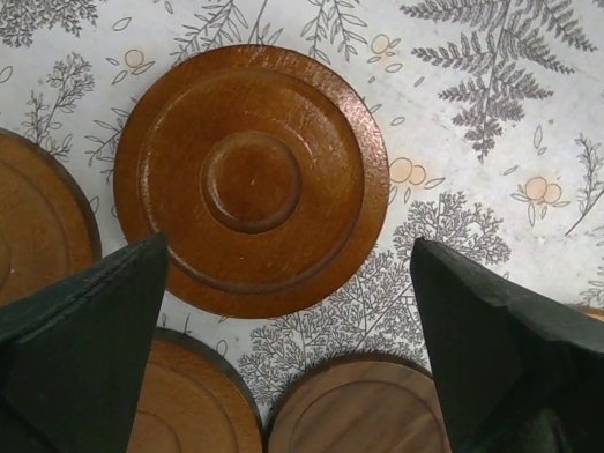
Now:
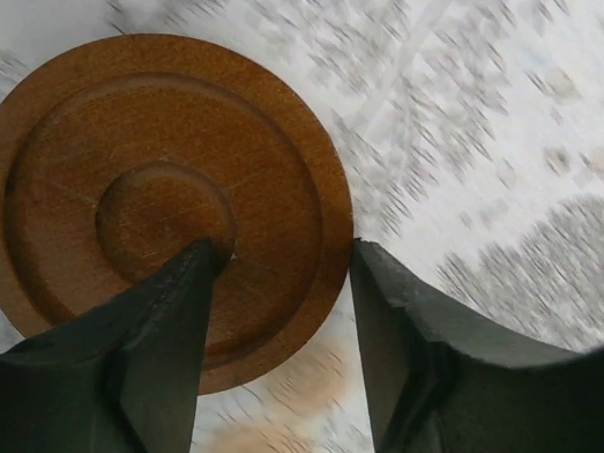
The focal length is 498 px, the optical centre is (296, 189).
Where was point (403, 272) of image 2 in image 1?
on the gripper
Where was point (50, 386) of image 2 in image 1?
on the gripper
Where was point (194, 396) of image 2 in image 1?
on the gripper
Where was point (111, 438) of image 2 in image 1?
on the gripper
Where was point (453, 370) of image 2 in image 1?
on the gripper
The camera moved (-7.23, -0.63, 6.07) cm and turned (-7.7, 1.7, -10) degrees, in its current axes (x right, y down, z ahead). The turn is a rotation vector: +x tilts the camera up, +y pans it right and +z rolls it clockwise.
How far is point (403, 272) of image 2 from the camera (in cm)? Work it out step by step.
In image 1: it moves with the camera, so can't triangulate
Depth ≈ 11.1 cm
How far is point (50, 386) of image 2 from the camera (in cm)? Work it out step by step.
In image 1: it moves with the camera, so can't triangulate
Depth ≈ 4.5 cm
